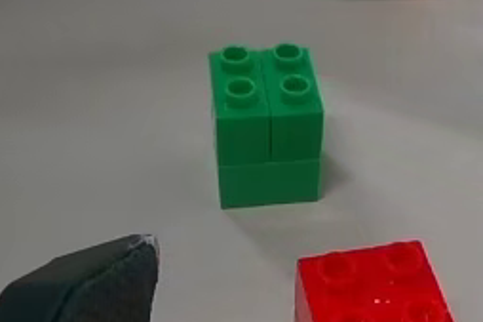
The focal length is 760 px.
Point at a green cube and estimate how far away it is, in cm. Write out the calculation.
Pixel: (299, 113)
Edge pixels: (288, 44), (299, 159)
Size in pixels = sqrt((299 - 288)**2 + (159 - 44)**2) = 116 px
Real size ~ 3.5 cm
Depth = focal length * real size / size in pixels = 760 * 3.5 / 116 = 22.9 cm
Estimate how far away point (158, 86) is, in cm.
26.4
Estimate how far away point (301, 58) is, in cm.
22.0
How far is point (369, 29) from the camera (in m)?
0.30
